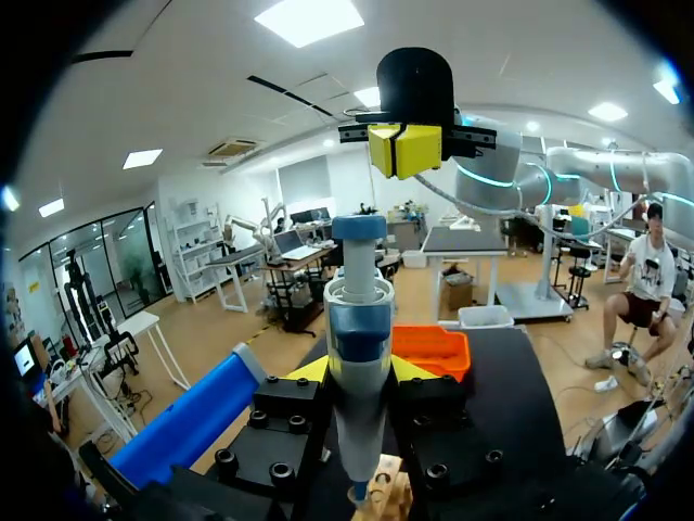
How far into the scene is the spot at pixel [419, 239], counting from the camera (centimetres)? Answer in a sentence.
The depth of the spot at pixel [419, 239] is 387.9 cm.

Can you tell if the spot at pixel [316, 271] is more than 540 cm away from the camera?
No.

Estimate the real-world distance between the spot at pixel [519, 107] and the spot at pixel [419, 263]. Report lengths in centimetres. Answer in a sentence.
distance from the spot at pixel [519, 107] to the spot at pixel [419, 263] is roughly 323.1 cm

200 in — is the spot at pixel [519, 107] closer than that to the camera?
Yes.

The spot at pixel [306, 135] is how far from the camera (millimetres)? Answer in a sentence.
The estimated depth of the spot at pixel [306, 135] from the camera is 3552 mm.

